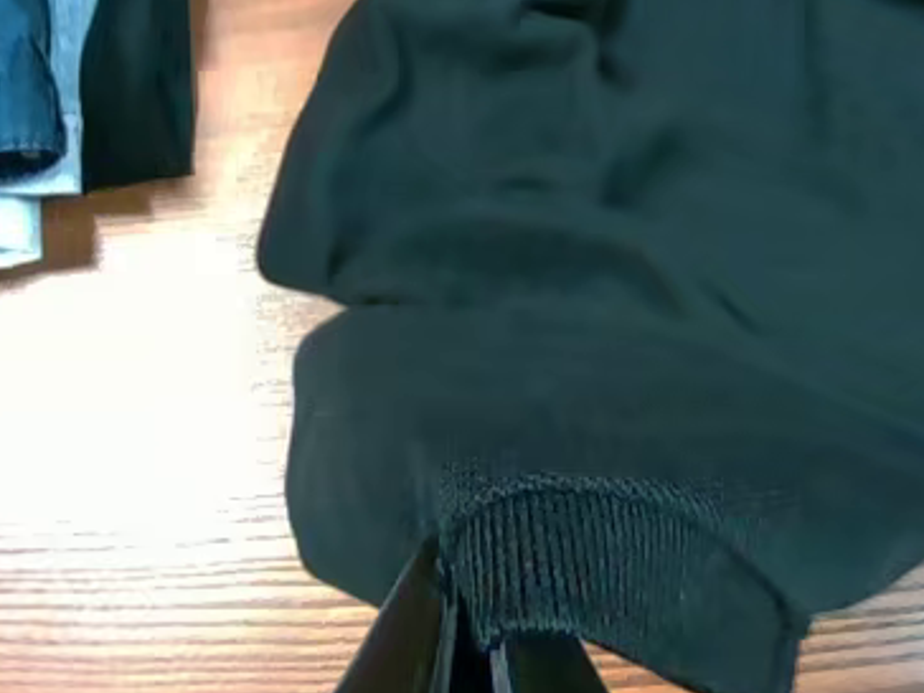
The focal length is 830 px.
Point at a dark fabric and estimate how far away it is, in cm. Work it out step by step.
Position in the image: (138, 77)
Opposite edges: (97, 8), (189, 8)
Size in the image = 189 − 97 = 92 px
True size ≈ 4.5 cm
Depth = focal length × true size ÷ size in the image = 830 × 4.5 ÷ 92 = 40.6 cm
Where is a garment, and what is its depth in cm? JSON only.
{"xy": [780, 206], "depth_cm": 37.9}
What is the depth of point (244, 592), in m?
0.358
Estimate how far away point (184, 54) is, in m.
0.398
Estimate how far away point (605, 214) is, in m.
0.368
